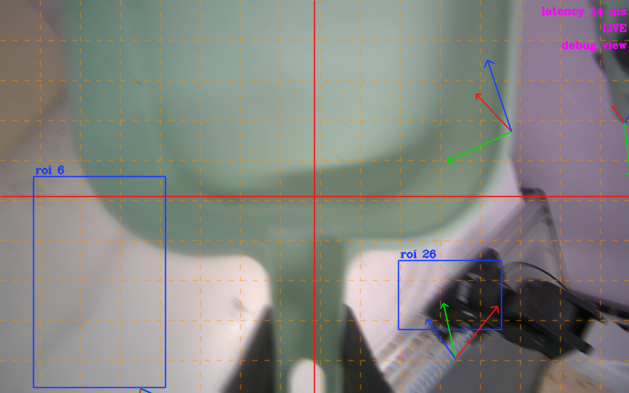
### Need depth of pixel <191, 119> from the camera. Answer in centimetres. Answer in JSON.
{"estimate_cm": 9.1}

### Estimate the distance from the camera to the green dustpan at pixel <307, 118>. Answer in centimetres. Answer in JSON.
{"estimate_cm": 9.2}

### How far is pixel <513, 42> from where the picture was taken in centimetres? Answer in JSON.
{"estimate_cm": 7.0}

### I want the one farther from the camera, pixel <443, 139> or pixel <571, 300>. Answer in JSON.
{"estimate": "pixel <571, 300>"}

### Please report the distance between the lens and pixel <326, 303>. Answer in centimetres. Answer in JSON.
{"estimate_cm": 7.3}

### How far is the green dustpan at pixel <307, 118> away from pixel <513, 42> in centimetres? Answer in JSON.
{"estimate_cm": 7.1}

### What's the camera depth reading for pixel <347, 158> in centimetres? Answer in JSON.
{"estimate_cm": 9.6}

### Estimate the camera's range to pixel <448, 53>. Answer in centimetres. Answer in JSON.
{"estimate_cm": 8.5}

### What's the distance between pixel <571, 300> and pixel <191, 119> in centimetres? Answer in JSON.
{"estimate_cm": 48.0}

